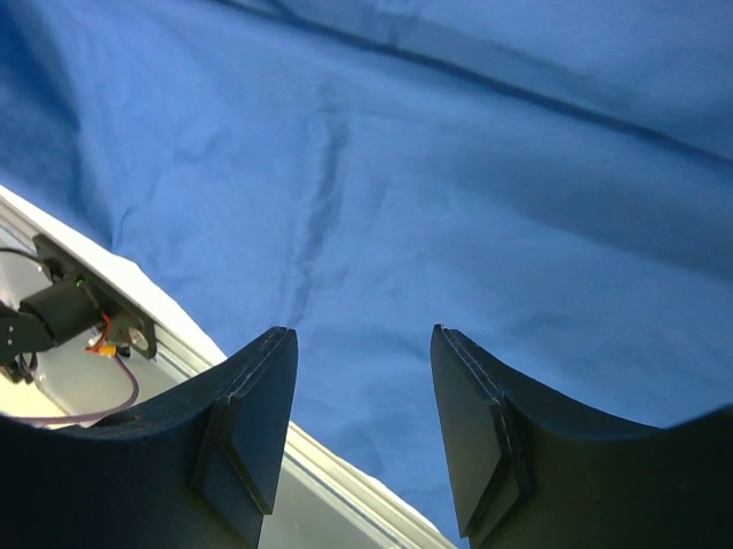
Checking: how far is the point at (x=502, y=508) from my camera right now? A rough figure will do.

0.08 m

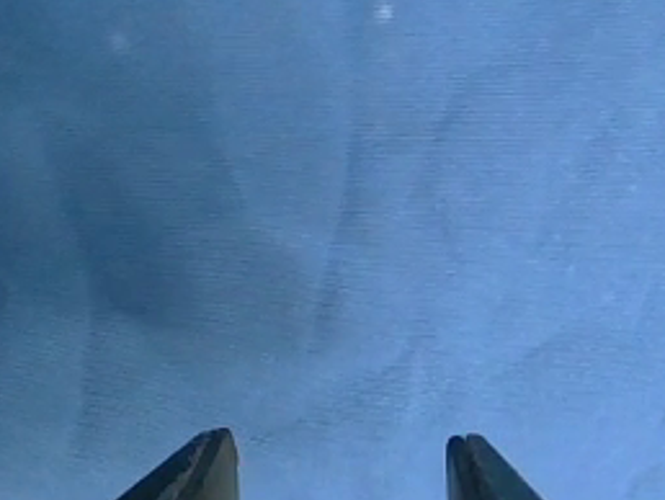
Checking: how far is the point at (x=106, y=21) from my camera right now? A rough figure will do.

0.14 m

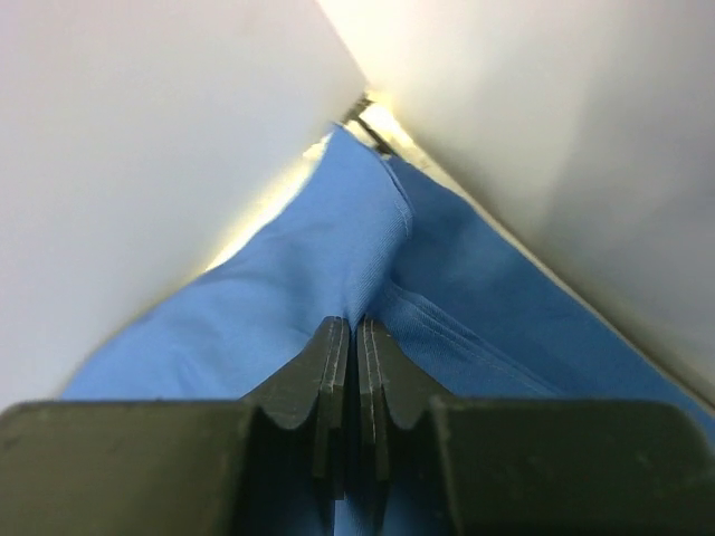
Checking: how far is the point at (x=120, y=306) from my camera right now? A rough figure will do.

0.26 m

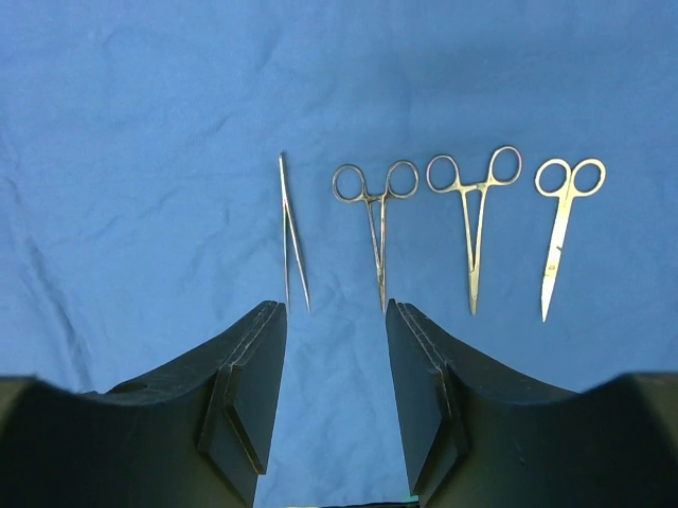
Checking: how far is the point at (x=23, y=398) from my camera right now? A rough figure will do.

0.03 m

